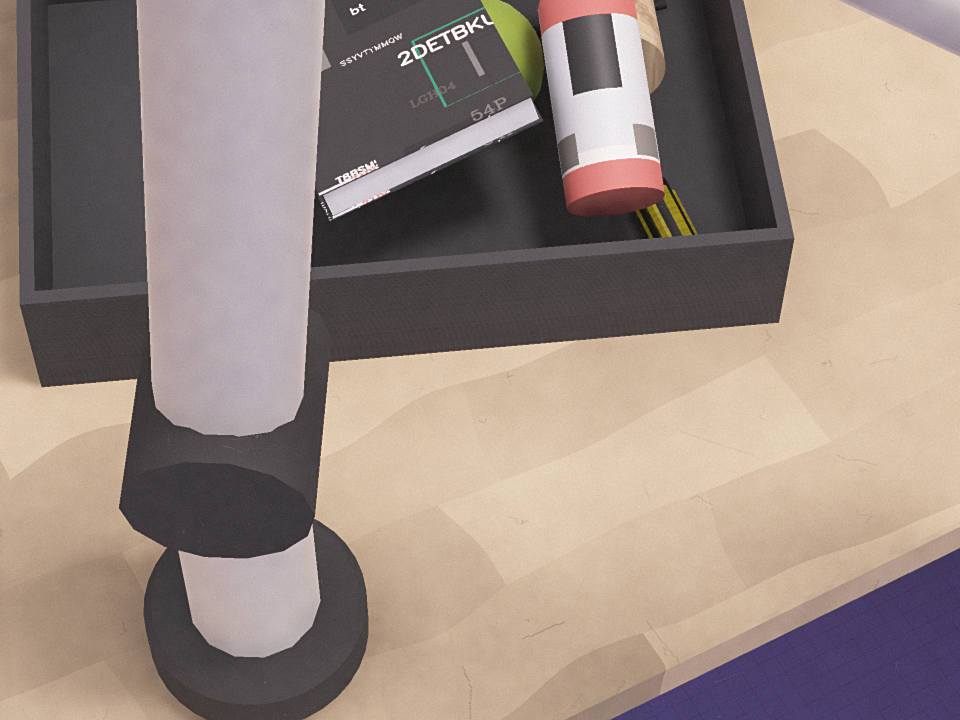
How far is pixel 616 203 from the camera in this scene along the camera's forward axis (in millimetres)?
1283

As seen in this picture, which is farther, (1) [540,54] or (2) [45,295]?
(1) [540,54]

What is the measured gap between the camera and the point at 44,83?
1370 millimetres

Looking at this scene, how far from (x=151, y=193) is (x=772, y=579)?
1.496ft

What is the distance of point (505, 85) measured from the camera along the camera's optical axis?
125.3cm

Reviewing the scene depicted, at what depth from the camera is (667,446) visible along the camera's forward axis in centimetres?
127.4

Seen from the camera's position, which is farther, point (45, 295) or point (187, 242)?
point (45, 295)

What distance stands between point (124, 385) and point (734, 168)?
34.6 cm

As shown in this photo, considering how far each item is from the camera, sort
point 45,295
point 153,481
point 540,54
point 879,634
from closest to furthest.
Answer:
point 153,481 → point 45,295 → point 540,54 → point 879,634

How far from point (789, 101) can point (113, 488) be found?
0.43 metres

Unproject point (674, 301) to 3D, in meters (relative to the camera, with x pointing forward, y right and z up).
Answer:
(1.288, 0.099, 0.030)

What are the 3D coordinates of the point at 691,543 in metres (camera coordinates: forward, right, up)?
(1.244, 0.104, -0.090)

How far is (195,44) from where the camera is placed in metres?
0.81

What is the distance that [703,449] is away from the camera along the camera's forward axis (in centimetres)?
127.3

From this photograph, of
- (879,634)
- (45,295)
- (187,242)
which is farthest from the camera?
(879,634)

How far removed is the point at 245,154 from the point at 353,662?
1.306ft

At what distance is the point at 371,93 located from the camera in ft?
4.20

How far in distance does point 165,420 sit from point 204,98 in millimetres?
221

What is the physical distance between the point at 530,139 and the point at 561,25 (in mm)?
109

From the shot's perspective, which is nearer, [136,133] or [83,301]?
[83,301]

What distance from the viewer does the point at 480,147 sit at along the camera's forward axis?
1257 millimetres

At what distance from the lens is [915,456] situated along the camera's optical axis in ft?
4.17

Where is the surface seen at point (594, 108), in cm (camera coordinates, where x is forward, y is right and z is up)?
(126.5, 5.7, 12.5)
